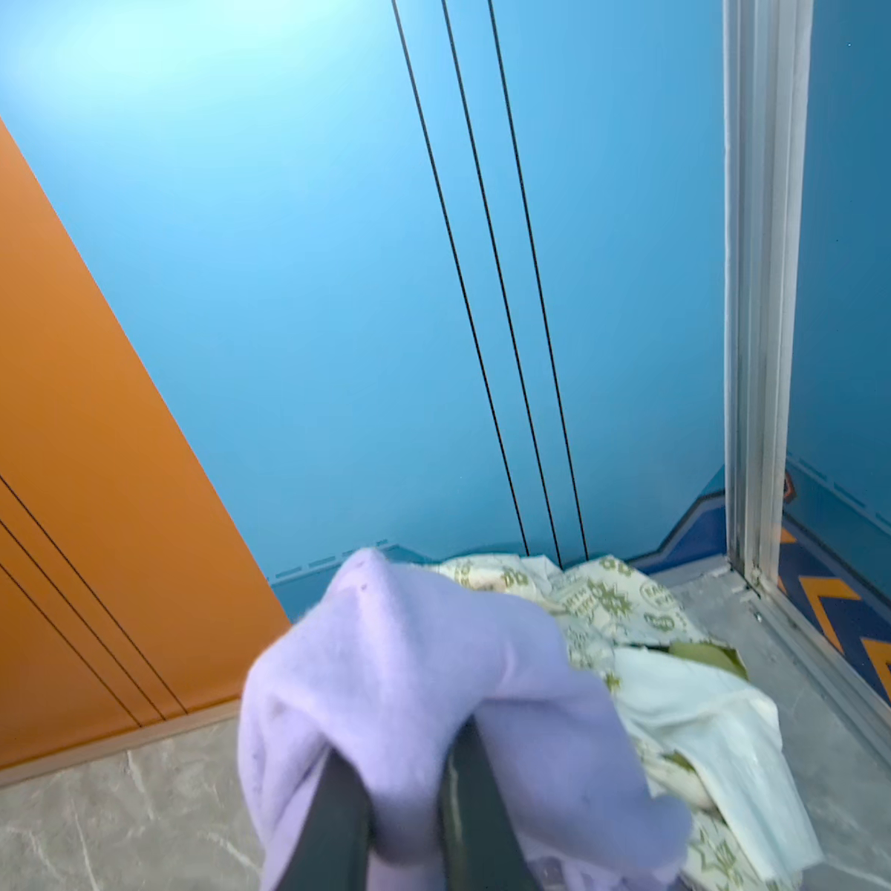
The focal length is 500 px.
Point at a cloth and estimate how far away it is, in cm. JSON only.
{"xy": [411, 654], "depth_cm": 8.2}
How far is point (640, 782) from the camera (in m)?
0.105
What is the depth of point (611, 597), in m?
0.526
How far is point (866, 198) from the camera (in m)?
0.373
